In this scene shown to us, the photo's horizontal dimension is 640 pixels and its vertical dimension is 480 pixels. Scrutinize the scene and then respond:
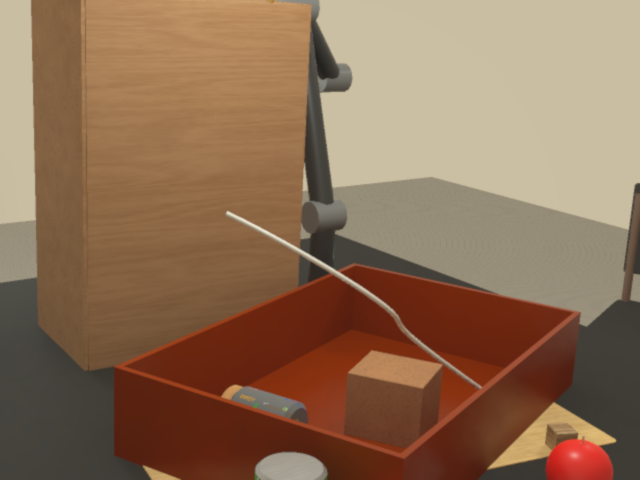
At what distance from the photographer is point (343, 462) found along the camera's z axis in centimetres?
107.9

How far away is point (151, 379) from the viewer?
3.952 ft

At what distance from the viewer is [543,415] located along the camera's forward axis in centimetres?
144.6

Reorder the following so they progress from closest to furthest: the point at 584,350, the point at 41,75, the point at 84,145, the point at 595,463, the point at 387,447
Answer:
1. the point at 595,463
2. the point at 387,447
3. the point at 84,145
4. the point at 41,75
5. the point at 584,350

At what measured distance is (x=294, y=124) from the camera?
5.302 feet

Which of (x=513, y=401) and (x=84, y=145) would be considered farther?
(x=84, y=145)

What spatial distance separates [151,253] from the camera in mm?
1533

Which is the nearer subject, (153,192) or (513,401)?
(513,401)

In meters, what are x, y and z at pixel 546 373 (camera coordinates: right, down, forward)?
(0.324, 0.191, 1.433)

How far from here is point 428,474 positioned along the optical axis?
3.623ft

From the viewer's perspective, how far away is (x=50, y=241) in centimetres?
160.2

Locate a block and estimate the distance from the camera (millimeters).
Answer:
[559,434], 1320 millimeters

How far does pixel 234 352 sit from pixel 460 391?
34.8 centimetres

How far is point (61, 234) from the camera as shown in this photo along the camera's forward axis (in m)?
1.552

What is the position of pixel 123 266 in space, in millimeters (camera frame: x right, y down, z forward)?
(-296, 40, 1512)

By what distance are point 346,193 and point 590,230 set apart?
1.661m

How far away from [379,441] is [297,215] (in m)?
0.467

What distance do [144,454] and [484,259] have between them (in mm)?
4334
